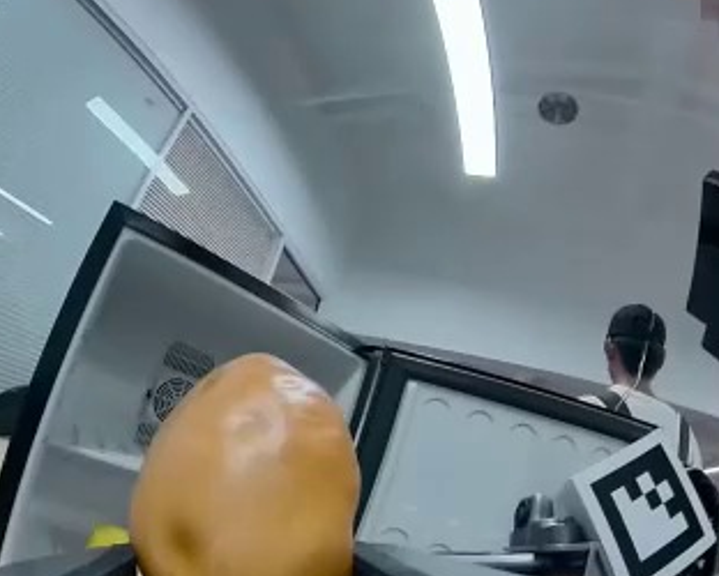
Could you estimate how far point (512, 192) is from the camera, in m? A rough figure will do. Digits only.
3.10
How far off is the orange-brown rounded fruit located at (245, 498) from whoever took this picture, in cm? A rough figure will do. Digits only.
6
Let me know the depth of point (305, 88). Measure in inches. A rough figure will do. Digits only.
102
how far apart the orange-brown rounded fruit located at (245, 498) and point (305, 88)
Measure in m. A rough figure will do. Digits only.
3.00
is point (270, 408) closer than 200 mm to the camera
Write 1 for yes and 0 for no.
1
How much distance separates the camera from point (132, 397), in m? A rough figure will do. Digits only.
0.43
